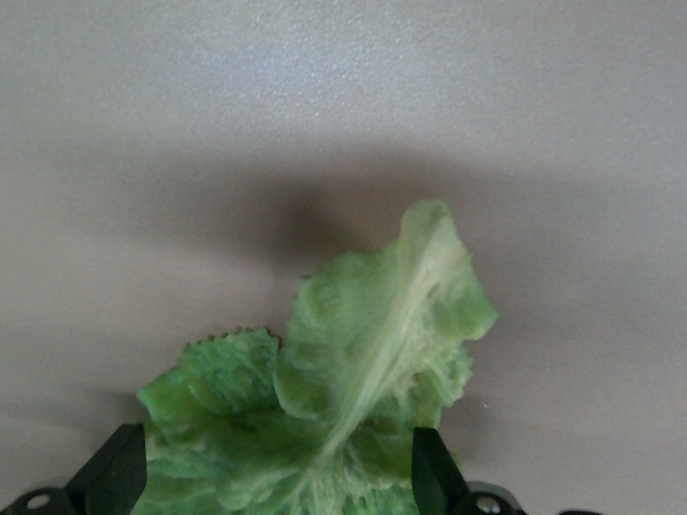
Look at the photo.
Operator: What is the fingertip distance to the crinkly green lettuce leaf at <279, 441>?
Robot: 2.1 cm.
